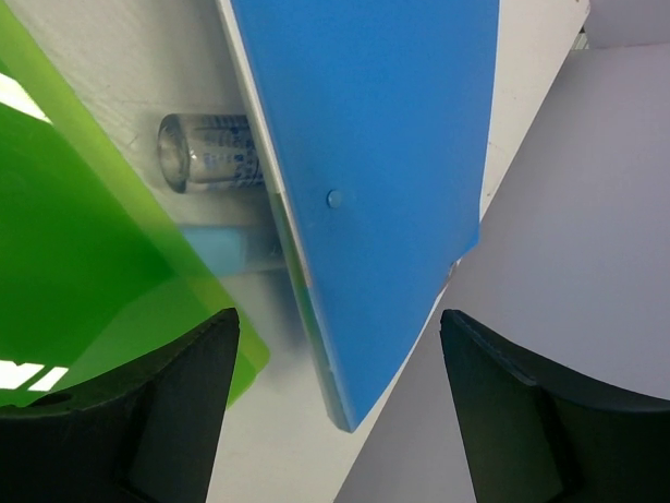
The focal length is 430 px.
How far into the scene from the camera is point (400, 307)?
0.795 ft

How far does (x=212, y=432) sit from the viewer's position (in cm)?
12.0

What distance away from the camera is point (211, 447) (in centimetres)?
11.9

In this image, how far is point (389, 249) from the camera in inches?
8.85

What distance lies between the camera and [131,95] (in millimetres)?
168

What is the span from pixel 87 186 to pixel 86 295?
0.143ft

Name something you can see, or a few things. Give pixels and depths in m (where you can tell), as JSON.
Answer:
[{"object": "clear tube", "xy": [208, 154]}, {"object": "blue folder", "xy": [372, 152], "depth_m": 0.200}]

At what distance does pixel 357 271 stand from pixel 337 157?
55 mm

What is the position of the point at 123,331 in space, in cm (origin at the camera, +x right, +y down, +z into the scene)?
(-9.0, 3.4, 18.4)

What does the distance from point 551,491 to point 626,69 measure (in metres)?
0.51

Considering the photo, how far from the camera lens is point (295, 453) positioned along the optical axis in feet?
0.94

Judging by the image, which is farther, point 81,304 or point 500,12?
point 500,12

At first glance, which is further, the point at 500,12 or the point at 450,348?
the point at 500,12

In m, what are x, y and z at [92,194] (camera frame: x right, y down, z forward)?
(-0.092, -0.021, 0.162)

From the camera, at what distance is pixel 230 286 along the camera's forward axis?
21.9 centimetres

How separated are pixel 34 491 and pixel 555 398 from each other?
3.06 inches

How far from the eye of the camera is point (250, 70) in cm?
14.5

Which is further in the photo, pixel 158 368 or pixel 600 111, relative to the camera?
pixel 600 111
